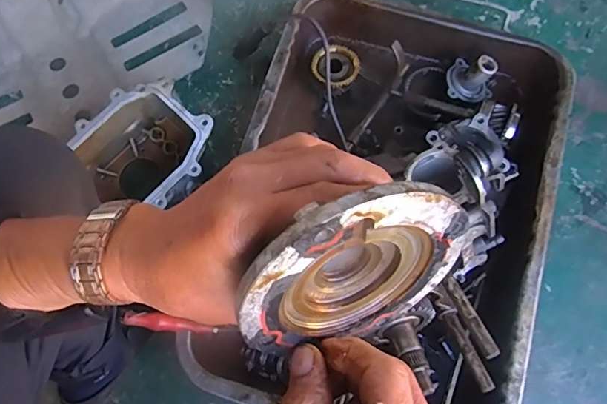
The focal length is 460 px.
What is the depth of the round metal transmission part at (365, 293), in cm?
21.6
